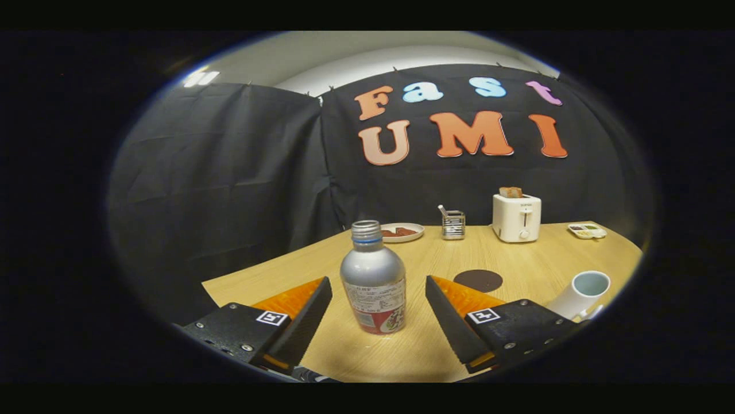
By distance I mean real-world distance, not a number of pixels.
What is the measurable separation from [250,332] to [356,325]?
0.218 m

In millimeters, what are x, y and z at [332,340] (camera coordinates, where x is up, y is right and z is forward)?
(-194, -53, 197)

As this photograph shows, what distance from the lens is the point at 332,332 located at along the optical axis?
21.6cm

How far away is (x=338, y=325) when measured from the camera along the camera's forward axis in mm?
233

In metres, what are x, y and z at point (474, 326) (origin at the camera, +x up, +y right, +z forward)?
(-0.063, 0.050, 0.066)

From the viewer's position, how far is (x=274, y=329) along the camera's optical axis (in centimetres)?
6.3

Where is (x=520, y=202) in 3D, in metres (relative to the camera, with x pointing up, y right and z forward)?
(0.041, 0.419, 0.408)

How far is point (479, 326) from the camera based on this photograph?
6.3 centimetres

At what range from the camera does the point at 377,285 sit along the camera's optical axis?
0.183 meters

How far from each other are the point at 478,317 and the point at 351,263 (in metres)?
0.143

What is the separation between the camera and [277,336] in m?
0.061

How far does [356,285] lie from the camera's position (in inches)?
7.37

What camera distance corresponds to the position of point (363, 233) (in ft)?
0.622

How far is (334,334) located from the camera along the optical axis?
0.210m
